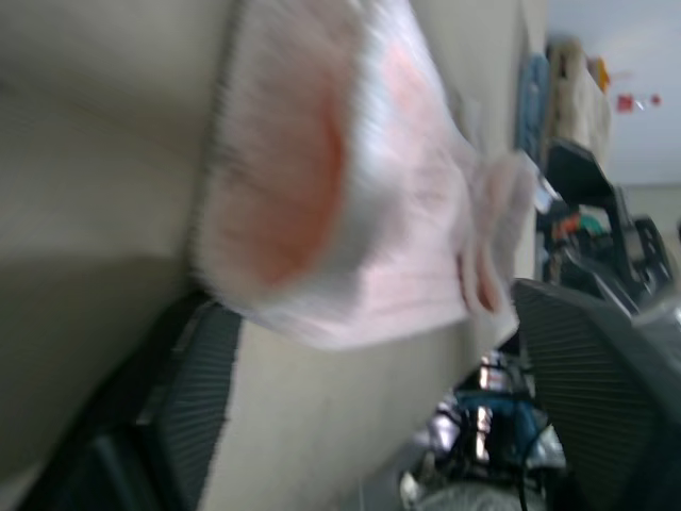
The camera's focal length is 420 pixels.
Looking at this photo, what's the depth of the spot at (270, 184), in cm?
Roughly 9 cm.
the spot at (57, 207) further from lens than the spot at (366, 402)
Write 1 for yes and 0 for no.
0
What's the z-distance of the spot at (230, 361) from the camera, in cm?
It's 8 cm away.
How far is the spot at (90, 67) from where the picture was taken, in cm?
Around 7 cm.
